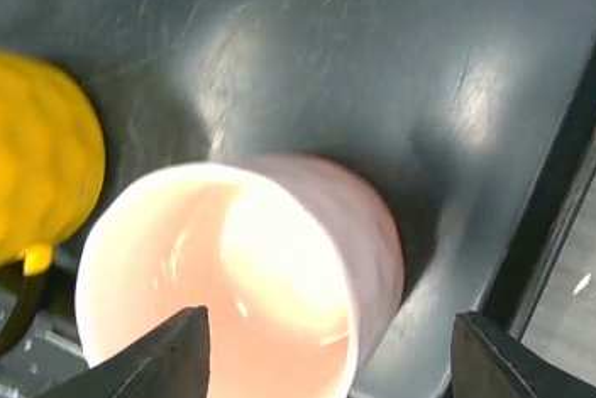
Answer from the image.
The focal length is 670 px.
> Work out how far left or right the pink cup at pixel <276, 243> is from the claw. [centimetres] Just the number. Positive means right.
-2
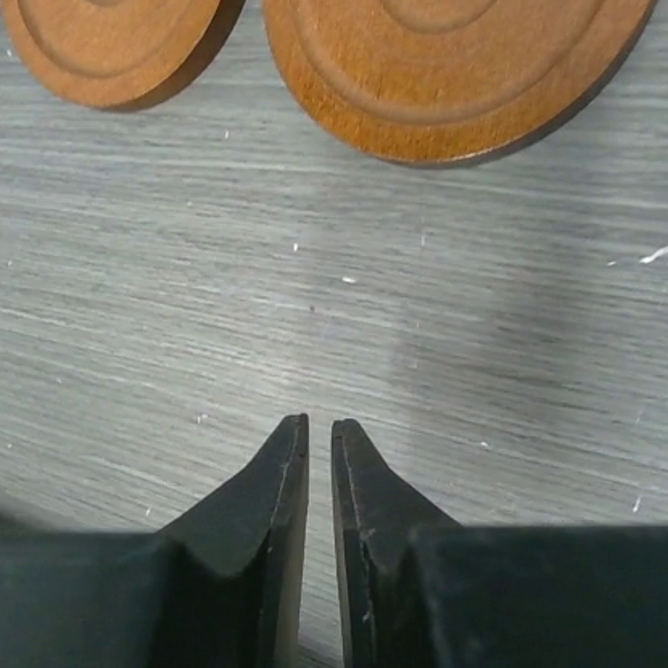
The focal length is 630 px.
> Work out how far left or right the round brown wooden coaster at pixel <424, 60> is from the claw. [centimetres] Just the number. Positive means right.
3
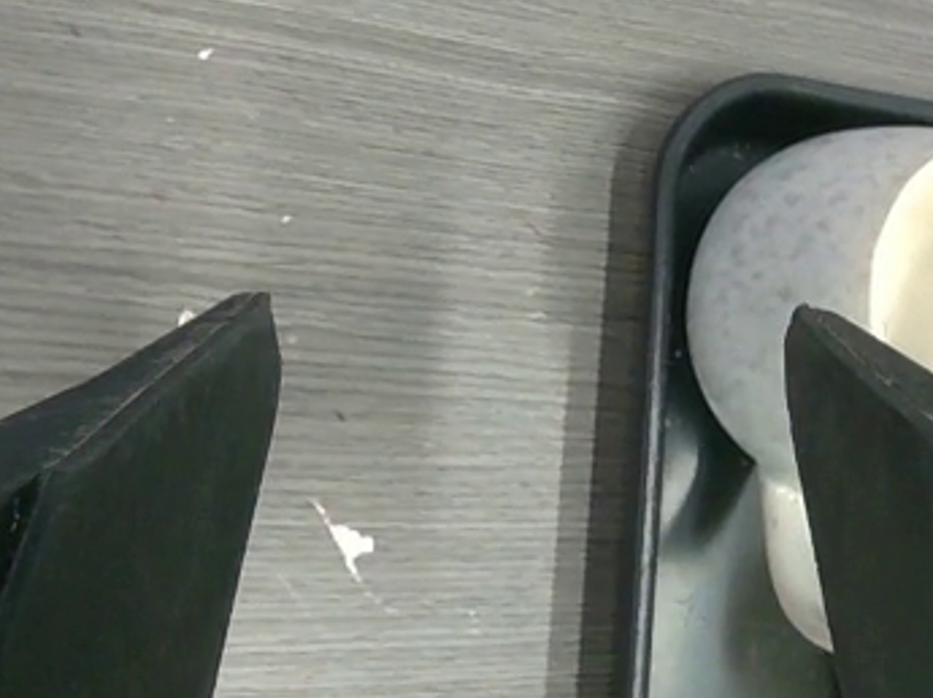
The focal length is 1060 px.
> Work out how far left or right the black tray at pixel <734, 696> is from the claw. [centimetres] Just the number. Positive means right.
6
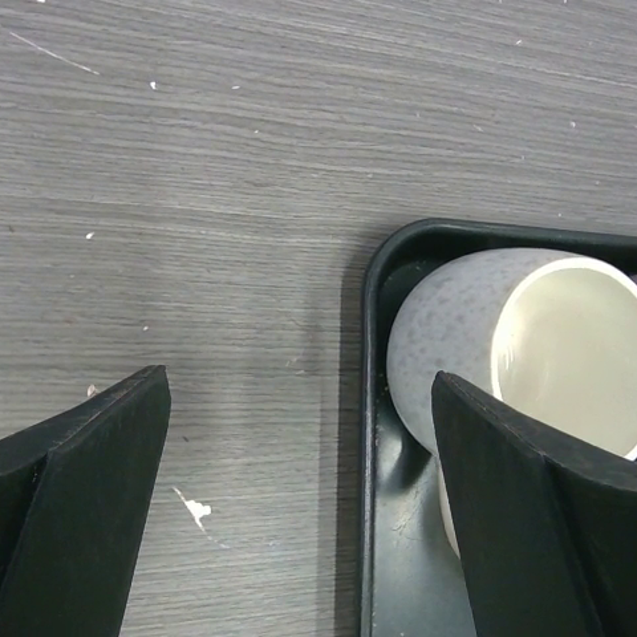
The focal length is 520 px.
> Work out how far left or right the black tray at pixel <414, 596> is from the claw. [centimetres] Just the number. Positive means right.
5
